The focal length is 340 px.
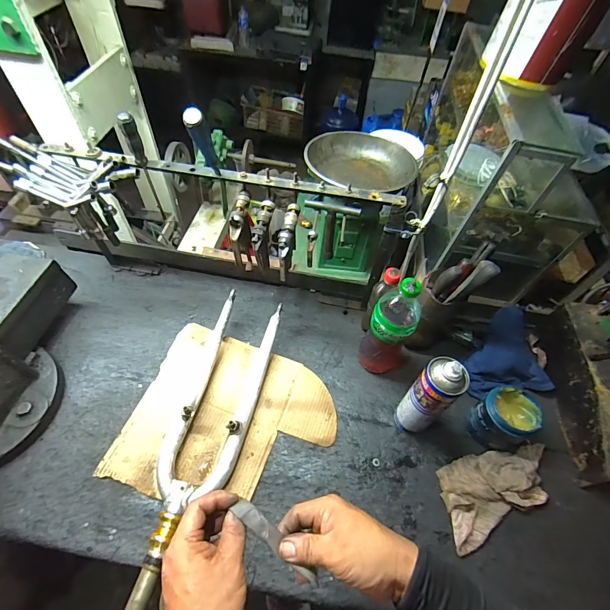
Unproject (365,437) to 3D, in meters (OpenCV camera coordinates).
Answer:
(0.116, 0.255, 0.650)

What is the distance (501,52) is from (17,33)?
0.80 metres

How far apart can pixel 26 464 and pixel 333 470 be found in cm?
54.2

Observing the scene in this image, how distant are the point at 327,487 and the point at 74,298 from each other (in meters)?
0.70

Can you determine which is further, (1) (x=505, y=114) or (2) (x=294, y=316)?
(2) (x=294, y=316)

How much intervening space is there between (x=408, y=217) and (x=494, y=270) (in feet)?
0.55

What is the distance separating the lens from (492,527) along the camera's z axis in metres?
0.57

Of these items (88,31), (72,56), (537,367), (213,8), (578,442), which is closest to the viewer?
(578,442)

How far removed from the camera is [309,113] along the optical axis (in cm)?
243.5

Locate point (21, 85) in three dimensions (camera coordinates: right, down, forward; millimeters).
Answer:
(-585, -451, 695)

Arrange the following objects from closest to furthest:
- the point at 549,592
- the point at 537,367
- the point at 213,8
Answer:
1. the point at 549,592
2. the point at 537,367
3. the point at 213,8

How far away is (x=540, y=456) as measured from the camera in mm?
630

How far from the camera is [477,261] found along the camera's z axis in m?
0.61

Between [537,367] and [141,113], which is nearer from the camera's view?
[537,367]

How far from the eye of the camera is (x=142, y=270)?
85.7cm

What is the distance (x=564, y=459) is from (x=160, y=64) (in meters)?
2.91

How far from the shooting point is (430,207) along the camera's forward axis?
0.56 m

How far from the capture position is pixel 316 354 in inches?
29.41

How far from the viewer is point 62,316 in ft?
2.54

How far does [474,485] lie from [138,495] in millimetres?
591

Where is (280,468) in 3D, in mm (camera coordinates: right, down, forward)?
(-46, 299, 617)

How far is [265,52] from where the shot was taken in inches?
84.22

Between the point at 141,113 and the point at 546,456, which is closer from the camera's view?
the point at 546,456
